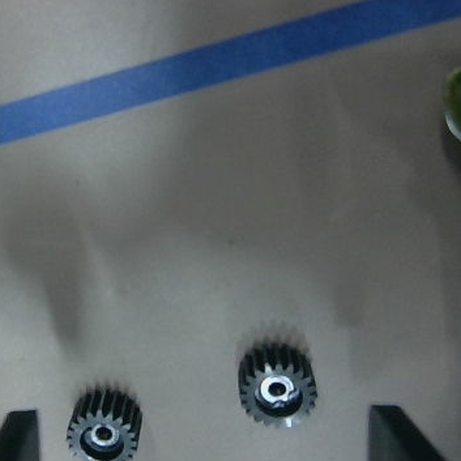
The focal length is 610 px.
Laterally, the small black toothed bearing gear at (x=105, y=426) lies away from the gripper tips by 3 cm left.
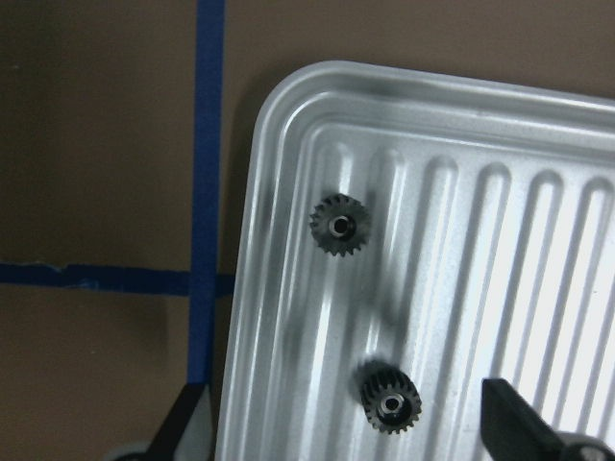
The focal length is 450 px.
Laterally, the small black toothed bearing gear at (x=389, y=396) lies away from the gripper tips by 2 cm right.
